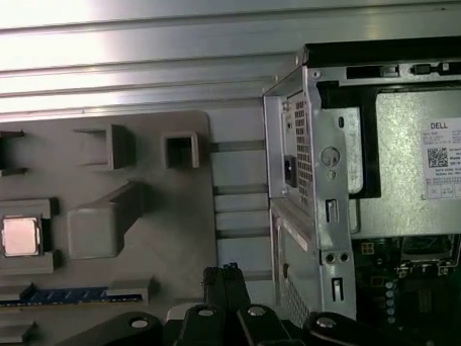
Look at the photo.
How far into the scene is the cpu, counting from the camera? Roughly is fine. 35cm
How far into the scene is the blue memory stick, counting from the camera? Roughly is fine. 35cm
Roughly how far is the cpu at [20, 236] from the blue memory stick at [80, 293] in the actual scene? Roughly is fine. 7cm
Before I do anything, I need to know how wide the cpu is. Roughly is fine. 3cm
